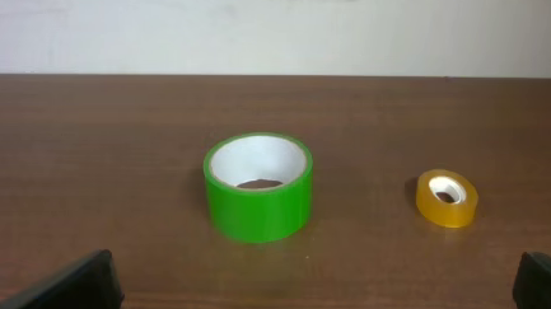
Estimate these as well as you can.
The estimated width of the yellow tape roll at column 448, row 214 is 5.0 centimetres.
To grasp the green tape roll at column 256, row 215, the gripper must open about 8.2 centimetres.
